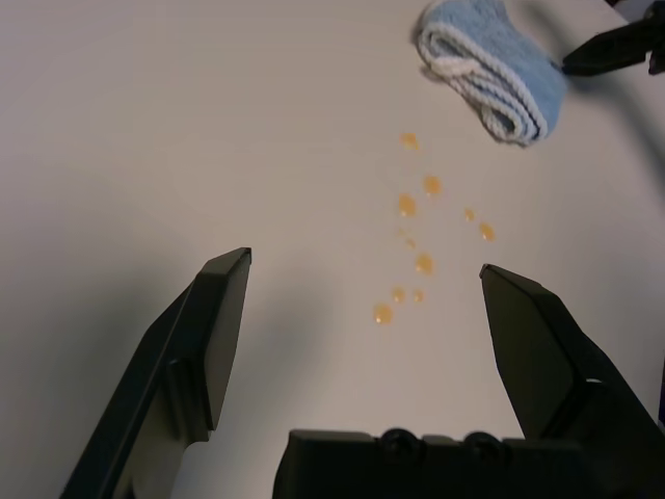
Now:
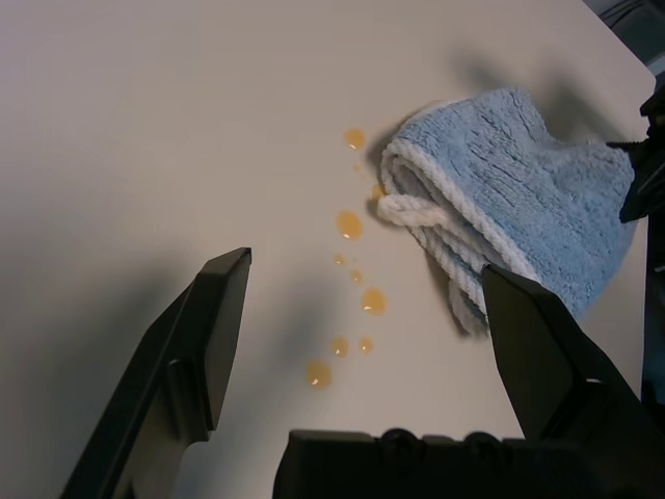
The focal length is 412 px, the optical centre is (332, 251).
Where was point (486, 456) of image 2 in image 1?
on the gripper
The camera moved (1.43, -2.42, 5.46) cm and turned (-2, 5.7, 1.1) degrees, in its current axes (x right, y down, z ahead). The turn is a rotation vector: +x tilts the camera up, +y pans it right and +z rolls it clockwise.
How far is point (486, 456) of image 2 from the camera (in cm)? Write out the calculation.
In image 1: it moves with the camera, so can't triangulate
Depth ≈ 5.8 cm
